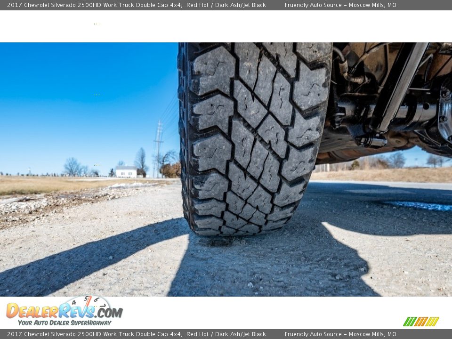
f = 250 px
[request] Tell me the distance between the camera and the truck tire at 249,132. I need it in inches.
[reply] 17.6 in.
[request] the truck tire at 249,132 broader than 7 in
Write 1 for yes and 0 for no.
[reply] 1
